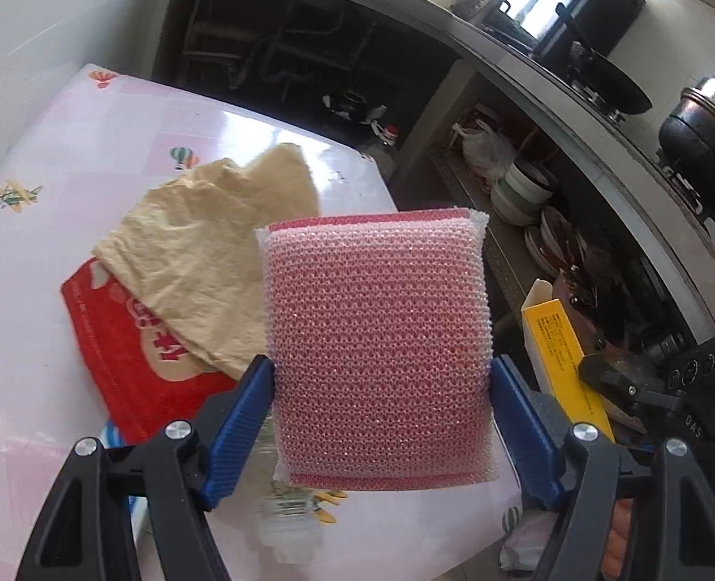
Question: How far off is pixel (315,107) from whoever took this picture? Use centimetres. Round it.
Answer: It's roughly 112 cm from the lens.

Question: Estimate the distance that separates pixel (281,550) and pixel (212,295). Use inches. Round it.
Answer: About 7 in.

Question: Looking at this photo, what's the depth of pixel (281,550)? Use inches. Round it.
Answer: The depth is 7 in.

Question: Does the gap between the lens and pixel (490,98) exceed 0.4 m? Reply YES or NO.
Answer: YES.

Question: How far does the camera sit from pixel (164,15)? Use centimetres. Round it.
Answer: It's about 68 cm away.

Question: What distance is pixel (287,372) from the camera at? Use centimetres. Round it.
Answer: About 11 cm.

